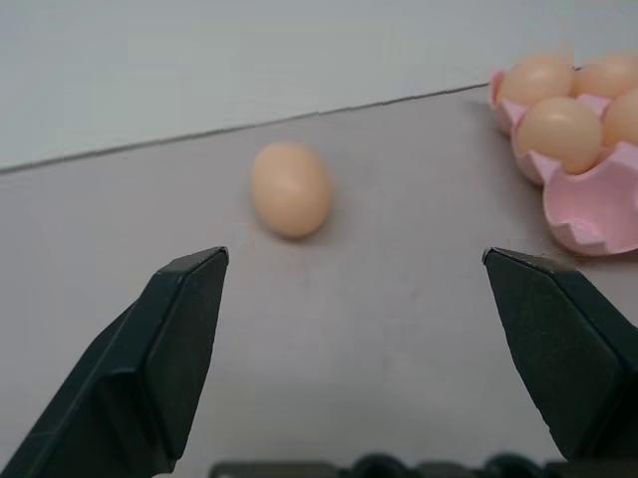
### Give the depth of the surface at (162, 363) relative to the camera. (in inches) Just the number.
2.5

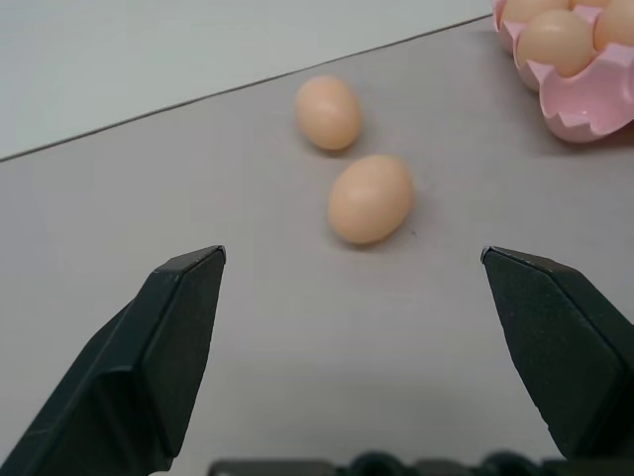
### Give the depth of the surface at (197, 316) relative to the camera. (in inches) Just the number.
3.2

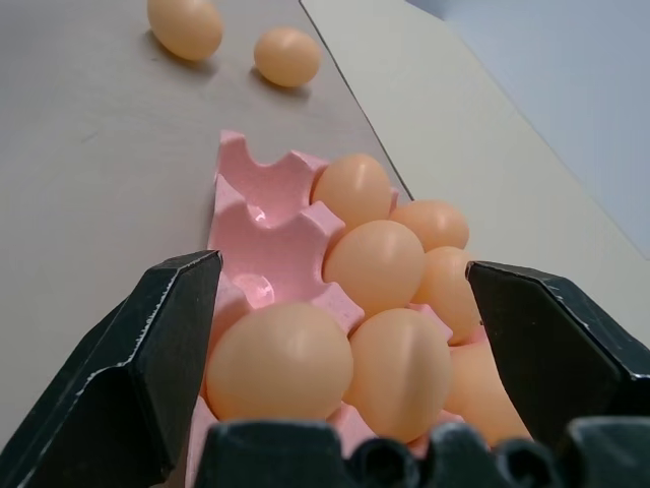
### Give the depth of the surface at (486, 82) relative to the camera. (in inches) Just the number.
25.3

